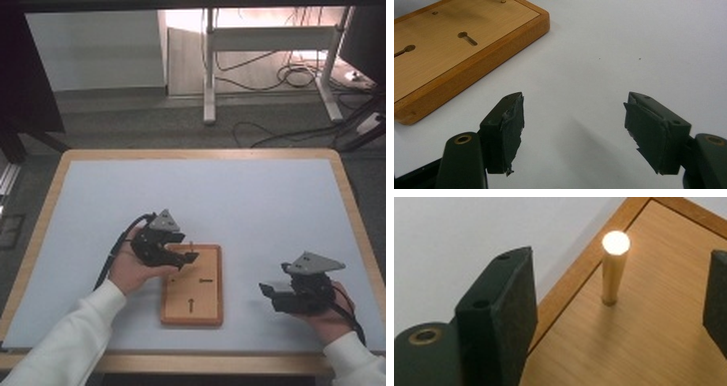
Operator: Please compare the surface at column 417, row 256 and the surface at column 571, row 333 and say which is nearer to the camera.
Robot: The surface at column 571, row 333
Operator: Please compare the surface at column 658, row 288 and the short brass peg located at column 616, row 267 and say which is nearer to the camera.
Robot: The short brass peg located at column 616, row 267
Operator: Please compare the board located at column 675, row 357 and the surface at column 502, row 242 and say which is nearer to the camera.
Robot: The board located at column 675, row 357
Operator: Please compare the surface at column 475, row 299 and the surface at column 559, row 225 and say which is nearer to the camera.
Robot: The surface at column 475, row 299
